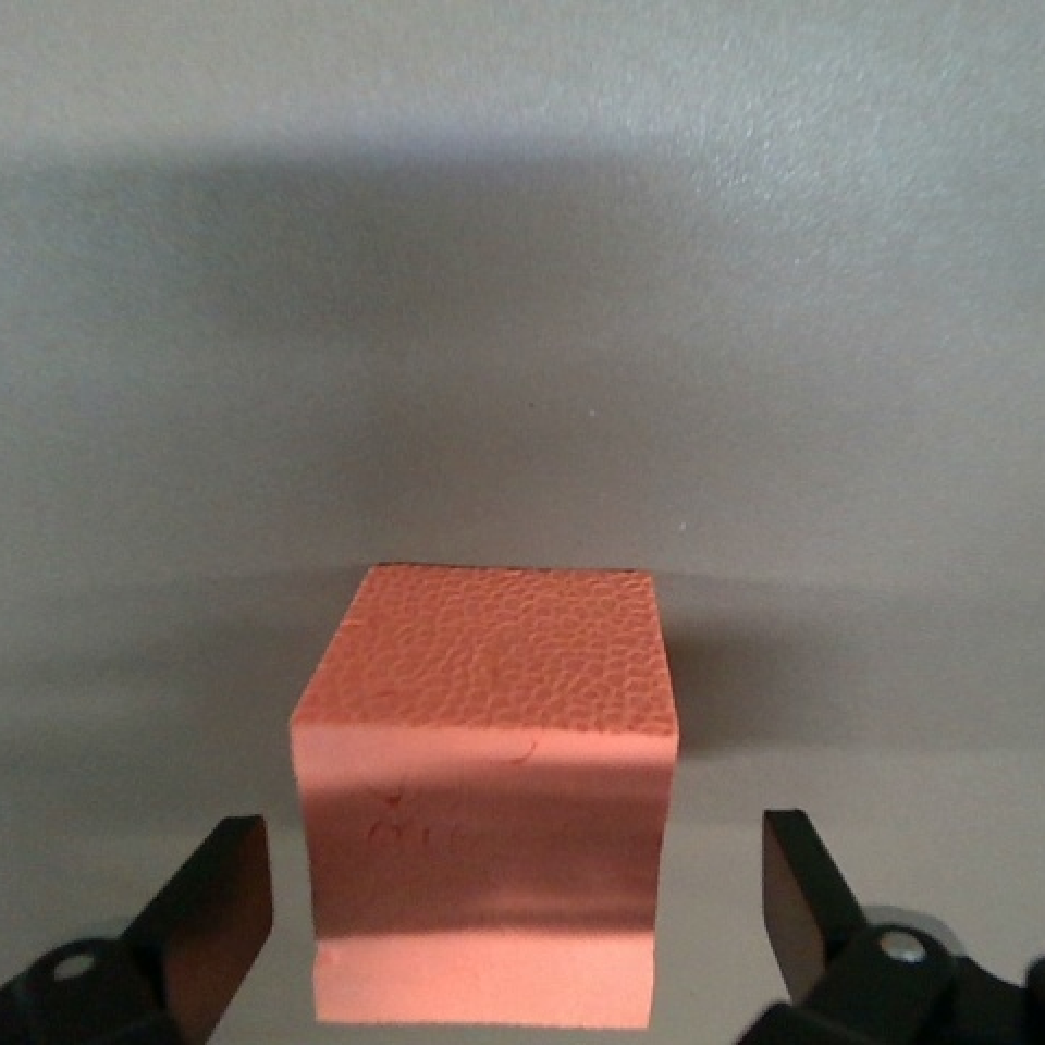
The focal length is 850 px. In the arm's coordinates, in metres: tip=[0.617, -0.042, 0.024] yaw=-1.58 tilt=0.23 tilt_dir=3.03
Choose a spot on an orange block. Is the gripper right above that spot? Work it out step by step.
Orange block: at (488, 789)
Where the gripper would land: (518, 832)
Gap right in the image ≈ -0.002 m
Gap up in the image ≈ 0.026 m
Image right, in the arm's axes = (cos(yaw), sin(yaw)) = (cos(-1.58), sin(-1.58)) = (-0.009, -1.000)
Image up, in the arm's axes = (-sin(yaw), cos(yaw)) = (1.000, -0.009)
Move = gap right × image right + gap up × image up = -0.002 × (-0.009, -1.000) + 0.026 × (1.000, -0.009) = (0.026, 0.002) m
Target = tip + move = (0.617, -0.042) + (0.026, 0.002) = (0.643, -0.040) m
Length of the move = √(0.026² + 0.002²) = 0.026 m
Lined up (within 0.02 m)? 0.026 ≥ 0.02, so no
